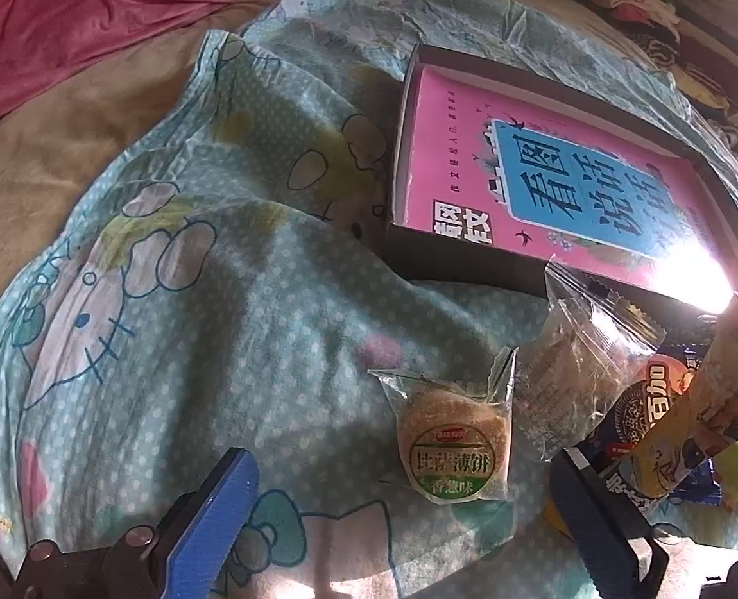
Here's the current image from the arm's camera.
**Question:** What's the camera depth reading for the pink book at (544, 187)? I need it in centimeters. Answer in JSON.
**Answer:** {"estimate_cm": 22.7}

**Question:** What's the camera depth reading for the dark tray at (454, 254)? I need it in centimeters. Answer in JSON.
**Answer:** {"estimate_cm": 15.1}

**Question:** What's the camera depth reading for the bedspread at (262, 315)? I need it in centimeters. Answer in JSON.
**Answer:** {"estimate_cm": 14.0}

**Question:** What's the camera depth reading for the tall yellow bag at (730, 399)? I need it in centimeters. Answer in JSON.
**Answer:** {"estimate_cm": 7.1}

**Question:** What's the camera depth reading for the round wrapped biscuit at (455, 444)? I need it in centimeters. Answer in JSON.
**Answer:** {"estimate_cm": 10.9}

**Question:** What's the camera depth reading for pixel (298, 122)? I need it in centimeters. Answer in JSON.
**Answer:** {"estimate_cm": 21.3}

